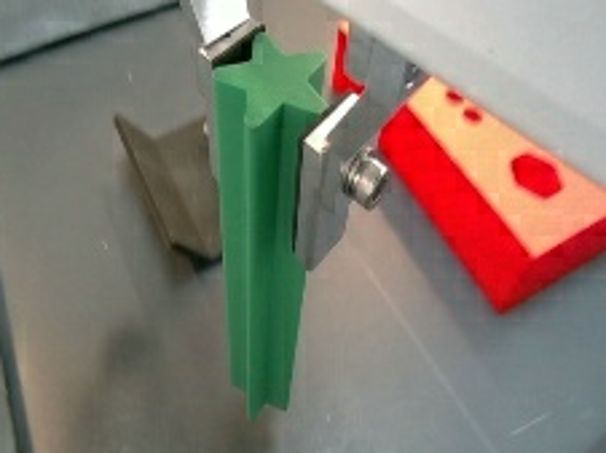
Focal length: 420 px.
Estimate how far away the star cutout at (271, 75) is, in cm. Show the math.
Actual span ≈ 3.1 cm
Edges: (228, 85), (323, 65)
Span in the image = √((323 - 228)² + (85 - 65)²) = 97 px
Depth = focal length × actual span / span in the image = 420 × 3.1 / 97 = 13.4 cm
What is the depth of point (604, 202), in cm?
27.4
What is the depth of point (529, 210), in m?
0.27
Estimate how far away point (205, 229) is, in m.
0.33
